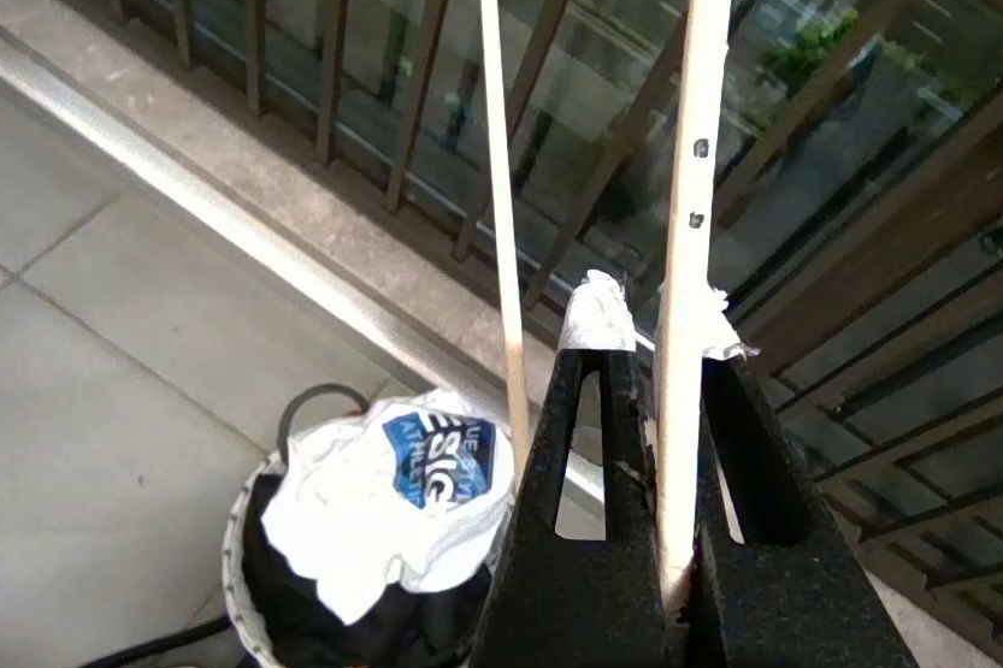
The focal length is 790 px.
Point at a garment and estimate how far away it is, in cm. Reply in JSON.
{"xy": [393, 491], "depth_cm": 92.9}
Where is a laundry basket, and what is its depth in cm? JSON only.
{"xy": [251, 607], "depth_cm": 95.5}
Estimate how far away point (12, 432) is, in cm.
122.1
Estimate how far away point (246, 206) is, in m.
1.222
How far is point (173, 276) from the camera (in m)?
1.397
